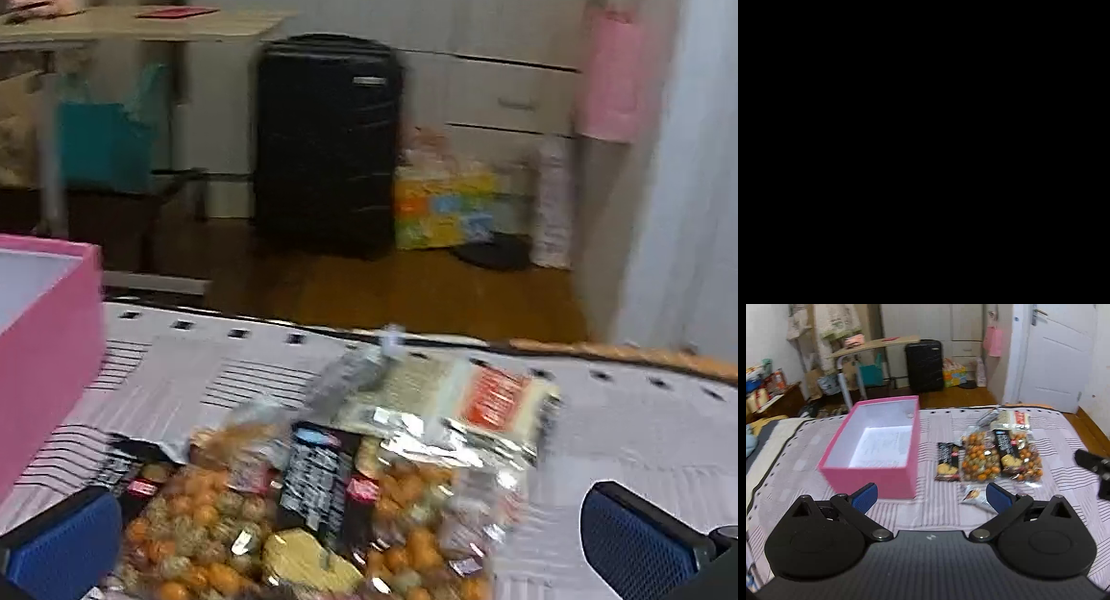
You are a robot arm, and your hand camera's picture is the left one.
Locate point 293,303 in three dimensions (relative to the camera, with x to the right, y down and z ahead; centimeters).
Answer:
(-17.1, 0.7, 162.8)

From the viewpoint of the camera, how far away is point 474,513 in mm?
395

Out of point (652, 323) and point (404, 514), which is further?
point (652, 323)

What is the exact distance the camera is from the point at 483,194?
1.92 metres

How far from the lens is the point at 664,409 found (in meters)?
0.58

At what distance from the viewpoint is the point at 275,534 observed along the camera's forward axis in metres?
0.37

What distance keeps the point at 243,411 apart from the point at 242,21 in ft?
2.70

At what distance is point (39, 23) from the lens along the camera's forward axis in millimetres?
1076

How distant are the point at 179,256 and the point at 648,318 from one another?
1133mm

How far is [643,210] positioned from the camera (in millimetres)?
1335

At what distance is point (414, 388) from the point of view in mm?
510

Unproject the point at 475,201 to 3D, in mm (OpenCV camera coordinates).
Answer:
(289, -267, 1916)

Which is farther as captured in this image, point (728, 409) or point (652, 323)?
point (652, 323)

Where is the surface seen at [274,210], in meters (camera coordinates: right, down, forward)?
(-0.235, -0.224, 1.770)

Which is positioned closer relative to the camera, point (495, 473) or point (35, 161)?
point (495, 473)

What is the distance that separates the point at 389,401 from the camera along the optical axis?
496 millimetres

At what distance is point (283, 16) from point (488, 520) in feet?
3.29

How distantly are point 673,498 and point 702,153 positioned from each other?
97.8 centimetres

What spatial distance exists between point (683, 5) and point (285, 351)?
1.01m

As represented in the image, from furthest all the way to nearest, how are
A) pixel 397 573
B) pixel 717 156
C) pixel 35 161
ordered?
pixel 35 161
pixel 717 156
pixel 397 573

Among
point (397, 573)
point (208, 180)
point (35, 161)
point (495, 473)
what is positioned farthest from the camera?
point (208, 180)

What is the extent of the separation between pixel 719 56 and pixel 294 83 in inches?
36.62

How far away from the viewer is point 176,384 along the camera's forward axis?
0.57 m
